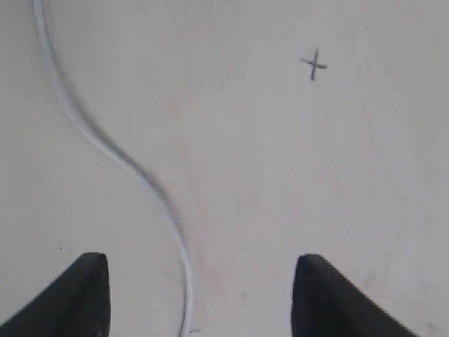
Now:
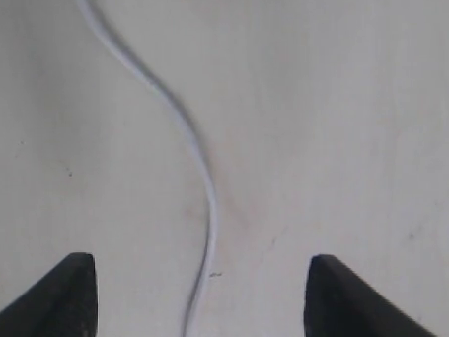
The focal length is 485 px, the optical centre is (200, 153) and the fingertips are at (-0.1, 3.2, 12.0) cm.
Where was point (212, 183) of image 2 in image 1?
[185, 249]
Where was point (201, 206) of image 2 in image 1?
[178, 269]
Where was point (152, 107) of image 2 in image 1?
[130, 185]
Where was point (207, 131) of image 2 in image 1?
[179, 206]
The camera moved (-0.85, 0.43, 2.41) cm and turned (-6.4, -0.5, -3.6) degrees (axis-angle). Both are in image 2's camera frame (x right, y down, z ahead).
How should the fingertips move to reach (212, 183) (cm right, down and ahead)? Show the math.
In image 1: (185, 249)
Lens distortion: small
Without the rotation = (185, 249) rotated by (6.4, 0.5, 3.6) degrees = (185, 193)
Parallax in x = 185 - 212 = -27 px
Pixels from centre = 185 - 200 = -15 px
Depth = (focal length × move right - pixels from centre × move ahead) / parallax = (485 × (-0.85) - (-15) × 2.41) / (-27) = (-412.25 - (-36.15)) / (-27) = -376.1 / (-27) = 13.9 cm
Right of the camera = (x - centre x) × depth / focal length = (212 - 200) × 13.9 / 485 = 0.3 cm
Down from the camera = (y - centre y) × depth / focal length = (183 - 153) × 13.9 / 485 = 0.9 cm
Offset = (right, down, depth) - fingertips = (0.3, 0.9, 13.9) - (-0.1, 3.2, 12.0) = (0.4, -2.3, 1.9) cm
If I closed now, would that point be between the fingertips? no
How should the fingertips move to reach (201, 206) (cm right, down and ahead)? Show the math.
In image 1: (178, 269)
Lens distortion: small
Without the rotation = (178, 269) rotated by (6.4, 0.5, 3.6) degrees = (177, 212)
Parallax in x = 177 - 201 = -24 px
Pixels from centre = 177 - 200 = -23 px
Depth = (focal length × move right - pixels from centre × move ahead) / parallax = (485 × (-0.85) - (-23) × 2.41) / (-24) = (-412.25 - (-55.43)) / (-24) = -356.82 / (-24) = 14.9 cm
Right of the camera = (x - centre x) × depth / focal length = (201 - 200) × 14.9 / 485 = 0.0 cm
Down from the camera = (y - centre y) × depth / focal length = (206 - 153) × 14.9 / 485 = 1.6 cm
Offset = (right, down, depth) - fingertips = (0.0, 1.6, 14.9) - (-0.1, 3.2, 12.0) = (0.1, -1.6, 2.9) cm
If I closed now, would that point be between the fingertips? no
